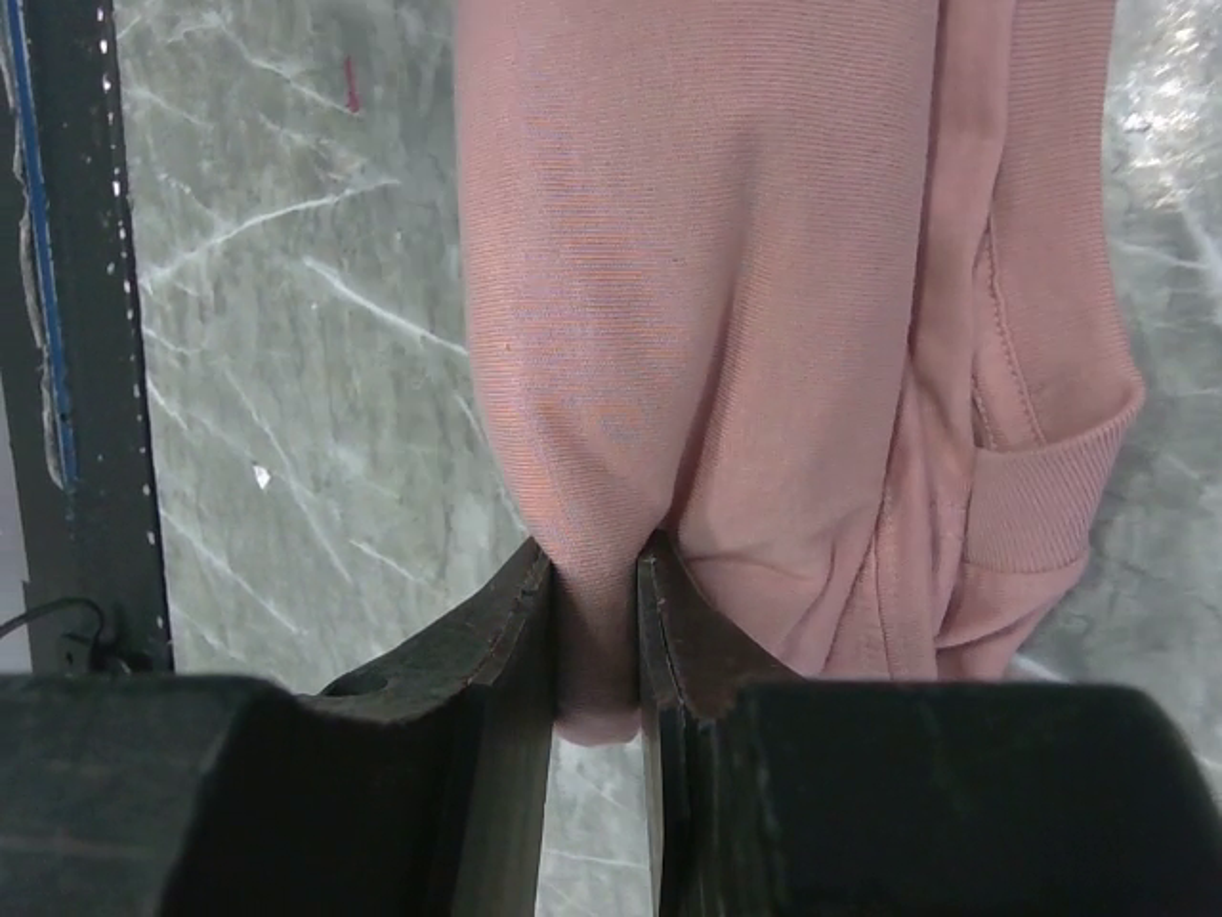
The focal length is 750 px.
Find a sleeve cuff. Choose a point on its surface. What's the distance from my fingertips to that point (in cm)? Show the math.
Where the fingertips would meet: at (598, 547), depth ≈ 14.9 cm
Sleeve cuff: at (1062, 490), depth ≈ 13.2 cm
Ahead = object depth − fingertip depth = 13.2 − 14.9 = -1.7 cm
Right of the fingertips ≈ 8.3 cm
Down from the fingertips ≈ -1.2 cm
Straight-line distance = √(ahead² + right² + down²) = √((-1.7)² + 8.3² + (-1.2)²) = 8.6 cm
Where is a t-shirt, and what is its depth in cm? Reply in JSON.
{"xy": [724, 249], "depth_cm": 11.6}
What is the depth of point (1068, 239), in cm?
13.0
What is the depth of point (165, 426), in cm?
30.0
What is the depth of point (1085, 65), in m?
0.13
